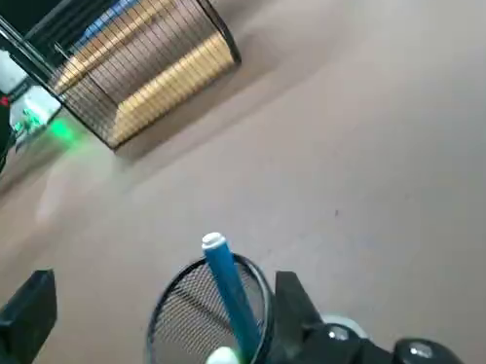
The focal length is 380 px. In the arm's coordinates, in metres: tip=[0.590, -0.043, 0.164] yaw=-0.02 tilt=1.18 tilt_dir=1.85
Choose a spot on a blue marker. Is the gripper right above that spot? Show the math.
Blue marker: at (220, 261)
Where the gripper would land: (261, 349)
Error right in the image ~ -0.009 m
Error up in the image ~ 0.047 m
Image right, in the arm's axes = (cos(yaw), sin(yaw)) = (cos(-0.02), sin(-0.02)) = (1.000, -0.020)
Image up, in the arm's axes = (-sin(yaw), cos(yaw)) = (0.020, 1.000)
Move = error right * image right + error up * image up = -0.009 * (1.000, -0.020) + 0.047 * (0.020, 1.000) = (-0.008, 0.047) m
Target = tip + move = (0.590, -0.043) + (-0.008, 0.047) = (0.582, 0.004) m
Distance to move = sqrt((-0.008)**2 + 0.047**2) = 0.048 m
Lined up (within 0.02 m)? 0.048 >= 0.02, so no
